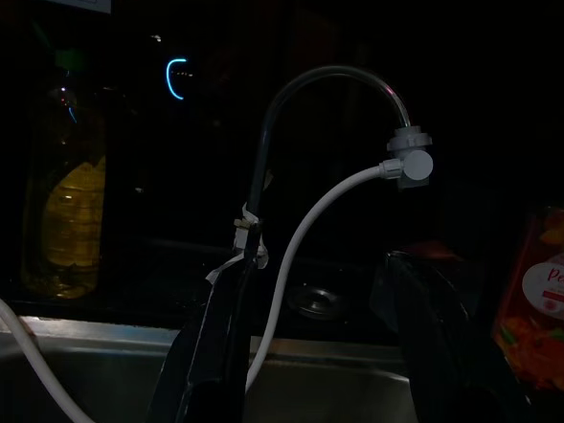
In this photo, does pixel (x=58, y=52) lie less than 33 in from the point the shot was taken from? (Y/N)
Y.
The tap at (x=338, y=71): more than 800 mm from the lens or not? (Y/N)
N.
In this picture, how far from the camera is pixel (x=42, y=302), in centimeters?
Approximately 41.3 cm.
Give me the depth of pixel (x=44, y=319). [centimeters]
Approximately 40.3 cm.
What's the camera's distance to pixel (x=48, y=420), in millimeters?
Approximately 383 mm.
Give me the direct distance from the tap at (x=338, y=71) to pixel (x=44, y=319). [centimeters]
Approximately 39.4 cm.
